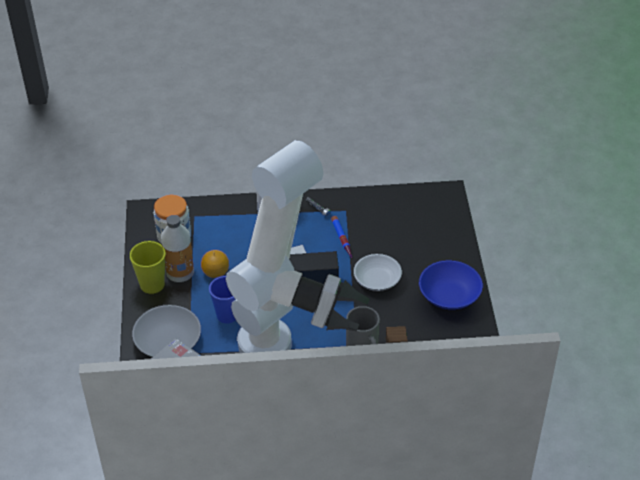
For this image, determine the depth of the cup at pixel (222, 300). A rough figure will do. Don't use digits. nine feet
Give me the direct distance from pixel (377, 430) to the bowl at pixel (165, 328). A rough figure will do. Don't use digits. two feet
What depth does the camera see the bowl at pixel (165, 328) at? A rough figure will do. Don't use digits. nine feet
Can you tell me whether pixel (622, 108) or the marker at pixel (341, 234) is closer to the camera? the marker at pixel (341, 234)
Does the gap between the lens and pixel (185, 224) exceed 4.1 feet? yes
checking depth order, pixel (329, 181) or pixel (252, 441) nearer the camera? pixel (252, 441)
How far does pixel (321, 331) lie from the point of view of this shot? A rough figure will do. Don't use digits. nine feet
Tell which is farther away: pixel (342, 243) or pixel (377, 430). pixel (342, 243)
